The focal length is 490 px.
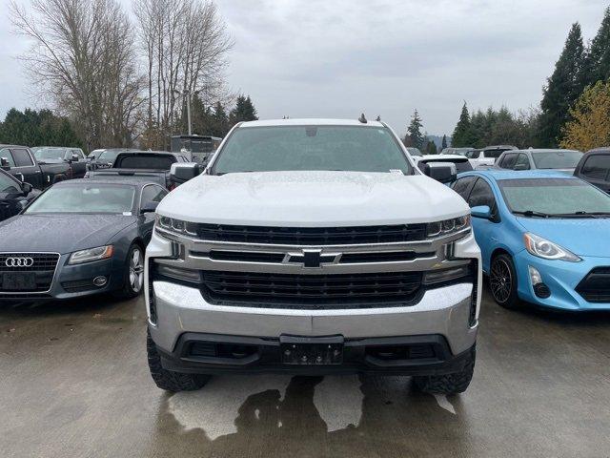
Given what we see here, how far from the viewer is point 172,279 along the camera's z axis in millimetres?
2863

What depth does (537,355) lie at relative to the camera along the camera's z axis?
4.20m

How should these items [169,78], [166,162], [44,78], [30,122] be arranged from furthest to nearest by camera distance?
[30,122]
[169,78]
[44,78]
[166,162]

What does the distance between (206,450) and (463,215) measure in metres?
2.06

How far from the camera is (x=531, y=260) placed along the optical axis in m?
4.95

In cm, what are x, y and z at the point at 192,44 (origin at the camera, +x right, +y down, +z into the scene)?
(-1033, -1687, 4456)

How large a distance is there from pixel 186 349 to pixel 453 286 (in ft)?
5.14

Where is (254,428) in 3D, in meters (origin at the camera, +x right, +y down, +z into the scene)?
(-0.32, 1.26, 3.07)

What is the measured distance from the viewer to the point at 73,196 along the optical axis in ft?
21.9

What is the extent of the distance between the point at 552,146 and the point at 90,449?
5201 cm

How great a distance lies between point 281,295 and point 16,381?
2.46 m

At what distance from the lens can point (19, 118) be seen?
61125 millimetres

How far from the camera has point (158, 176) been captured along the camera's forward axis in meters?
9.73

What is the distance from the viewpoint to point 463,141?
69438 mm

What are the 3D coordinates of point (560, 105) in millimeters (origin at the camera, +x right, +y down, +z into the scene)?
(25227, -12167, 48031)

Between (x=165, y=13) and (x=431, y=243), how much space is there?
152 ft

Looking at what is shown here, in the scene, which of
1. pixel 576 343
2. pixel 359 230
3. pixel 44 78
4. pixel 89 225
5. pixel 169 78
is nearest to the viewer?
pixel 359 230

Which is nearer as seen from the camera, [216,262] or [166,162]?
[216,262]

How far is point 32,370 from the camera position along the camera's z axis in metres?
3.94

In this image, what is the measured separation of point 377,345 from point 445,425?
0.92 meters

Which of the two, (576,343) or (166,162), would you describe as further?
(166,162)

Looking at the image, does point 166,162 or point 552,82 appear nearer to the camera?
point 166,162

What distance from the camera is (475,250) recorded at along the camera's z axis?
287 cm
